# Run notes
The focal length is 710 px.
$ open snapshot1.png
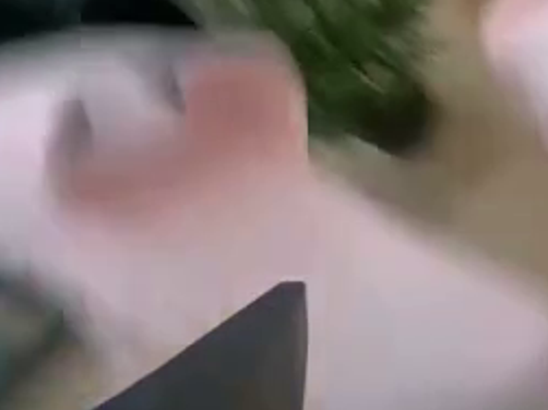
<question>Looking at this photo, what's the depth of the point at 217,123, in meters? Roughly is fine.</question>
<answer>0.24 meters</answer>
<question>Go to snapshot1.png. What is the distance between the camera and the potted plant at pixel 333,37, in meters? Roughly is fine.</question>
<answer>0.47 meters</answer>
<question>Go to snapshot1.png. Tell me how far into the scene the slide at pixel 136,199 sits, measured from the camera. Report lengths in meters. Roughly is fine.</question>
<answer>0.23 meters</answer>
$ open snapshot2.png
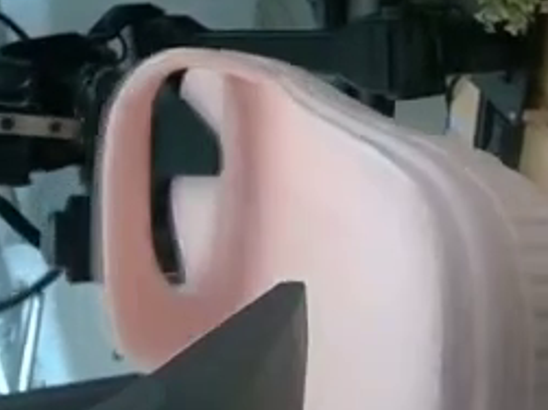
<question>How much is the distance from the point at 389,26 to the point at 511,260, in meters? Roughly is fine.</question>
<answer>0.55 meters</answer>
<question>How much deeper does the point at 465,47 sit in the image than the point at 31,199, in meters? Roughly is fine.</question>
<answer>0.30 meters</answer>
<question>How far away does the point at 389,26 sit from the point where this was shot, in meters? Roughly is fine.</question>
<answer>0.63 meters</answer>
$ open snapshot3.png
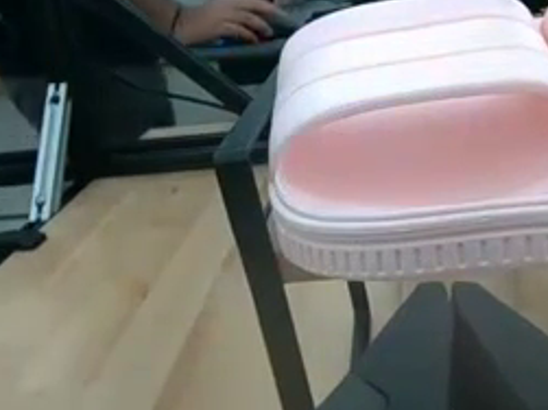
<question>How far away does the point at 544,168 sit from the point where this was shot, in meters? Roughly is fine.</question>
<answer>0.19 meters</answer>
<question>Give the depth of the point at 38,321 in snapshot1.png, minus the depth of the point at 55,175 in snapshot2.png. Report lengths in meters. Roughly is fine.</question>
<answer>0.52 meters</answer>
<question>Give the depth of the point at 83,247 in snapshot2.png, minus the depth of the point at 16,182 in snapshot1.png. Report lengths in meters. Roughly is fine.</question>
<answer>0.13 meters</answer>
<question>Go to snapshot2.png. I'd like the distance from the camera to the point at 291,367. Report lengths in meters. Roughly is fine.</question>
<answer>0.09 meters</answer>
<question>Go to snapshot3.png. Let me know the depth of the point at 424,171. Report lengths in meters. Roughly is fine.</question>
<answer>0.20 meters</answer>
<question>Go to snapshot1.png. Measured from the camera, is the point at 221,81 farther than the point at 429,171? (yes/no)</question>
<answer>no</answer>
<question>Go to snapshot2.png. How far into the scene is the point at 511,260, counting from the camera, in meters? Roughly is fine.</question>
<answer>0.11 meters</answer>
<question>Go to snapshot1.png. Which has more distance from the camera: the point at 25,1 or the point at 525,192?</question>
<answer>the point at 525,192</answer>
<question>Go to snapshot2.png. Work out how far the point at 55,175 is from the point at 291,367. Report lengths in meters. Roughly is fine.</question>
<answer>0.28 meters</answer>
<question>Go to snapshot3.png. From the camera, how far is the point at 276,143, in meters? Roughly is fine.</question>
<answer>0.20 meters</answer>
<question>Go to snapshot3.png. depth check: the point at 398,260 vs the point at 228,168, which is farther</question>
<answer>the point at 228,168</answer>
